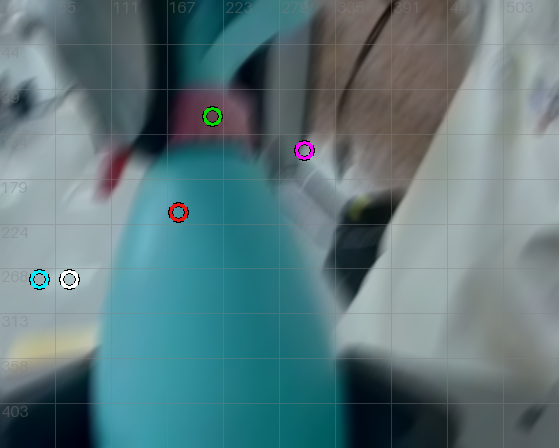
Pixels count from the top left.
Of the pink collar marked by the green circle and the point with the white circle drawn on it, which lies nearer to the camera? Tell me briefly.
The closer one is the pink collar marked by the green circle.
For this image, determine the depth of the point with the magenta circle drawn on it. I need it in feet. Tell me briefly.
8.7 ft.
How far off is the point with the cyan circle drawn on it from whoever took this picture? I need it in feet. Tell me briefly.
4.2 ft.
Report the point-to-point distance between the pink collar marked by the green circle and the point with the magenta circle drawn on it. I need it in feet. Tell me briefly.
8.9 ft
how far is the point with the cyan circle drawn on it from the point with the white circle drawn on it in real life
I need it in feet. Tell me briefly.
Just about 0.9 ft.
